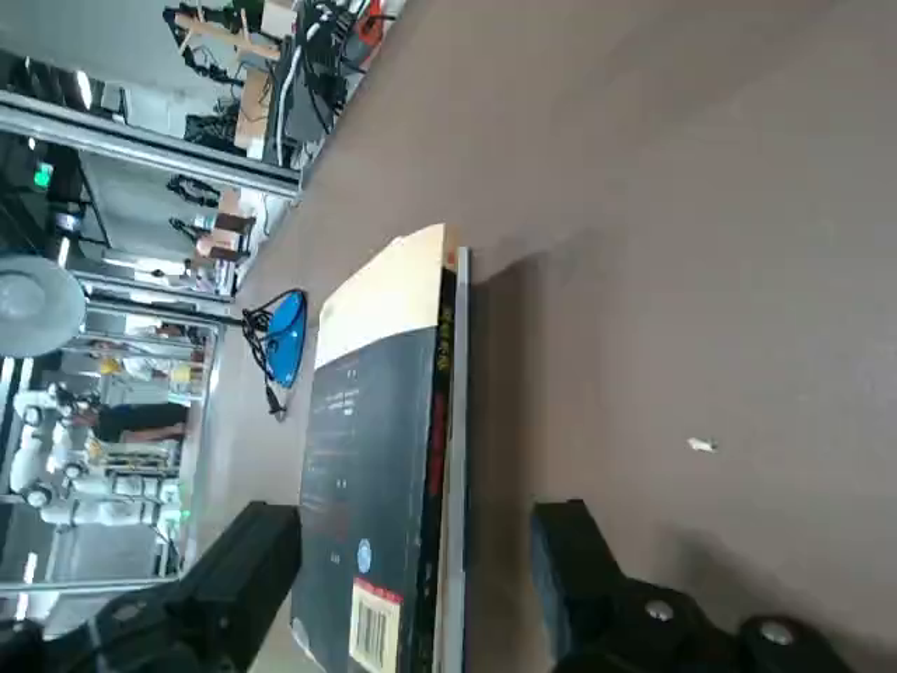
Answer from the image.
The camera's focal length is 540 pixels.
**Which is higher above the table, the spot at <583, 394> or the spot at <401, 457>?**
spot at <401, 457>

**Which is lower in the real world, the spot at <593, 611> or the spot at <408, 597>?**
spot at <408, 597>

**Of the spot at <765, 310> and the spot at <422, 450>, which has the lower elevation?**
spot at <765, 310>

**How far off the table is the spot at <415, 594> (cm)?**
4.9

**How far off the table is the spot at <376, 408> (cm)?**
5.5

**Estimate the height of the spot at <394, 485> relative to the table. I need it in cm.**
5.3

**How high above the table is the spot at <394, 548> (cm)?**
5.3

